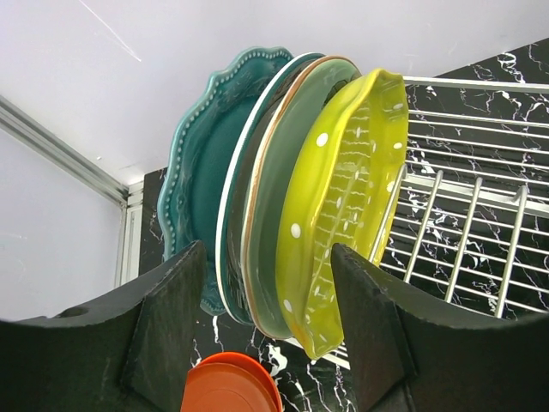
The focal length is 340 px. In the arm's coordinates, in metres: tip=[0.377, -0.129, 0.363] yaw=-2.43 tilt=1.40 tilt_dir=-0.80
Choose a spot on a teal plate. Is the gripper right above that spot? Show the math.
Teal plate: at (262, 312)
Spot straight below the gripper: (284, 268)
Error right in the picture ≈ -0.022 m
Error up in the picture ≈ -0.014 m
Picture right, in the arm's axes = (cos(yaw), sin(yaw)) = (cos(-2.43), sin(-2.43)) = (-0.757, -0.653)
Picture up, in the arm's axes = (-sin(yaw), cos(yaw)) = (0.653, -0.757)
Move = error right × picture right + error up × picture up = -0.022 × (-0.757, -0.653) + (-0.014) × (0.653, -0.757) = (0.008, 0.025) m
New position = tip + move = (0.377, -0.129) + (0.008, 0.025) = (0.385, -0.104) m
Length of the move = √(0.008² + 0.025²) = 0.026 m
Lined up (within 0.02 m)? 0.026 ≥ 0.02, so no
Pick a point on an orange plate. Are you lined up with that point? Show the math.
Orange plate: at (218, 386)
Spot straight below the gripper: (284, 268)
Error right in the picture ≈ -0.180 m
Error up in the picture ≈ -0.042 m
Picture right, in the arm's axes = (cos(yaw), sin(yaw)) = (cos(-2.43), sin(-2.43)) = (-0.757, -0.653)
Picture up, in the arm's axes = (-sin(yaw), cos(yaw)) = (0.653, -0.757)
Move = error right × picture right + error up × picture up = -0.180 × (-0.757, -0.653) + (-0.042) × (0.653, -0.757) = (0.109, 0.149) m
New position = tip + move = (0.377, -0.129) + (0.109, 0.149) = (0.486, 0.020) m
Length of the move = √(0.109² + 0.149²) = 0.185 m
Lined up (within 0.02 m)? 0.185 ≥ 0.02, so no
